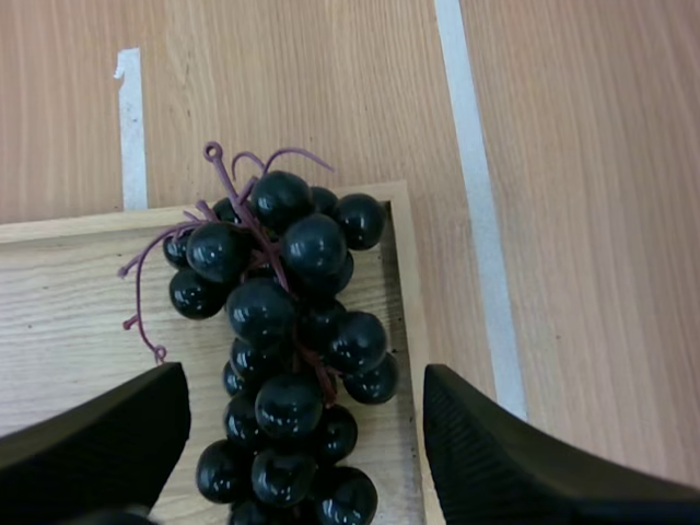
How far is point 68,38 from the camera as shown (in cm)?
21.8

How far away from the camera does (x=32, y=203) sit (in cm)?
20.9

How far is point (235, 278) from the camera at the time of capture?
0.148 metres

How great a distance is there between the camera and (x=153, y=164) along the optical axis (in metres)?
0.207

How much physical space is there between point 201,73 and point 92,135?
63 millimetres

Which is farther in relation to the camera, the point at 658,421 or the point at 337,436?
the point at 658,421

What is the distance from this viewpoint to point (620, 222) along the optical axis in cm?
19.1

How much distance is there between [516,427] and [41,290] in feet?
0.691

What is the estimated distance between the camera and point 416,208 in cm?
19.7

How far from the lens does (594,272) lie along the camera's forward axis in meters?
0.189

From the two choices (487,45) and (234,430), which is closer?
(234,430)

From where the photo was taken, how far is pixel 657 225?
190 millimetres

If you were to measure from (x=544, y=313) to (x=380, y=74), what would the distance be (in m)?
0.136

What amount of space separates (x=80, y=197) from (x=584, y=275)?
24.3cm

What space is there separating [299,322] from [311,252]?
0.083 ft

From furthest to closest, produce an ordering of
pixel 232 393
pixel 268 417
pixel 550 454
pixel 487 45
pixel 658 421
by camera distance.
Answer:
pixel 487 45 → pixel 658 421 → pixel 232 393 → pixel 268 417 → pixel 550 454

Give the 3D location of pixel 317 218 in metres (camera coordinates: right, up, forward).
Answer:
(-0.011, 0.015, 0.134)

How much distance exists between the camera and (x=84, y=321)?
0.629ft

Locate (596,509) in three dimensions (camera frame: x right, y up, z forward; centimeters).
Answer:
(2.9, -2.9, 5.1)

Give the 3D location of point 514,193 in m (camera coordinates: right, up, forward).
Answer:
(0.075, 0.034, 0.195)

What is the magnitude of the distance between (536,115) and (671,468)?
0.166 meters

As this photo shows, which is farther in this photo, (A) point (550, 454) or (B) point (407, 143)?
(B) point (407, 143)

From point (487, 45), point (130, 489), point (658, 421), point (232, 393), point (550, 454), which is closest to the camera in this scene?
point (550, 454)
